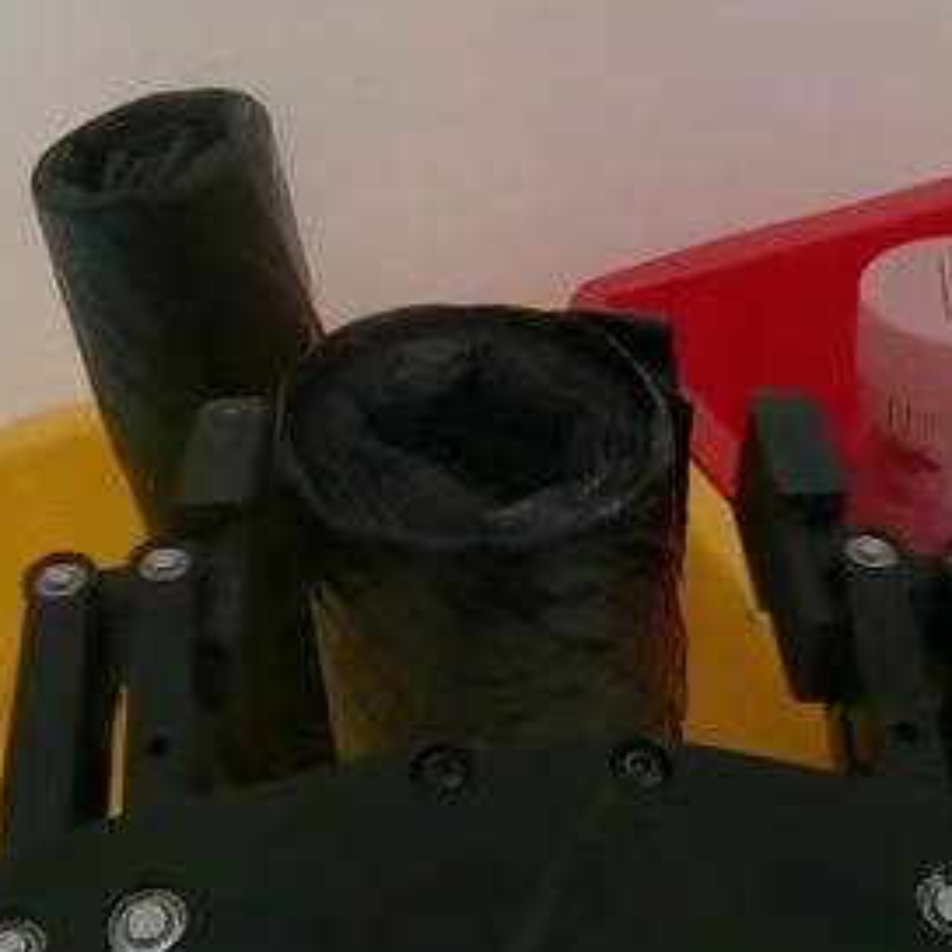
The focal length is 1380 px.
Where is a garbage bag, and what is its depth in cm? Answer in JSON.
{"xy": [484, 460], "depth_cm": 17.1}
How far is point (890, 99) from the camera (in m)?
0.452
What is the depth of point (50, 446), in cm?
35.4
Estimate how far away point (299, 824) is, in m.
0.113
